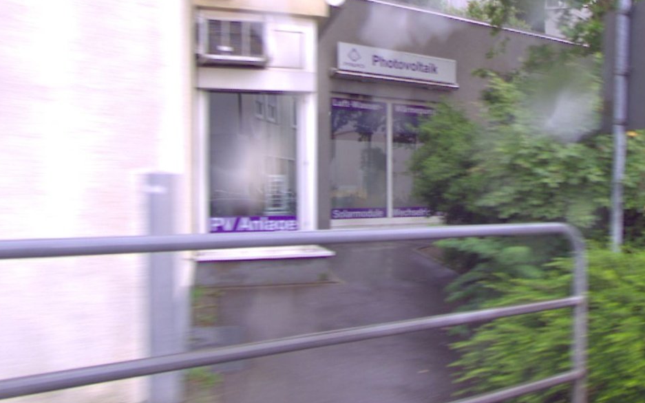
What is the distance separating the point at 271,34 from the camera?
25.1ft

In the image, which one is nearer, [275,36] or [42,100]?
[42,100]

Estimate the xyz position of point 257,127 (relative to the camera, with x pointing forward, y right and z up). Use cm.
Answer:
(807, -73, 83)

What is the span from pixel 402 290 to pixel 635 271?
3.60 m

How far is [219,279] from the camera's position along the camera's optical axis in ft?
25.7

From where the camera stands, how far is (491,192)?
16.3 ft

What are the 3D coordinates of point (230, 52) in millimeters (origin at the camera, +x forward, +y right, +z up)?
(7475, -962, 1529)

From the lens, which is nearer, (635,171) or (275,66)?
(635,171)

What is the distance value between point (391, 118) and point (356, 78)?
3.90 feet

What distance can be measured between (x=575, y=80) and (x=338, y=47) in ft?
28.0

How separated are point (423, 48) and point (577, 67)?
31.7 ft

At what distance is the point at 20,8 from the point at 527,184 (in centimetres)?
331

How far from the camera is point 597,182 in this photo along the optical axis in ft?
15.1

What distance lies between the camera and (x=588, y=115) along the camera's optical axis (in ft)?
15.9

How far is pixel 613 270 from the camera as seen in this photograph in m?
3.89

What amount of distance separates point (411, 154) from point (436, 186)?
65 cm

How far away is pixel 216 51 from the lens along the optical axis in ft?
24.5

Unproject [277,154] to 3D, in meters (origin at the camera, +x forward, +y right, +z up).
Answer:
(8.12, -0.50, 0.53)

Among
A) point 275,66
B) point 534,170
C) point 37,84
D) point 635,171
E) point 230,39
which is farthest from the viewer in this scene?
point 275,66

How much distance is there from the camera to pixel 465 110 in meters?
8.58

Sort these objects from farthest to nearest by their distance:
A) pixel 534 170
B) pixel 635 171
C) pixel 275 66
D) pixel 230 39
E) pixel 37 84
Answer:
pixel 275 66, pixel 230 39, pixel 534 170, pixel 635 171, pixel 37 84

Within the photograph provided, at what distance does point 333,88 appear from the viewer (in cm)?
1337
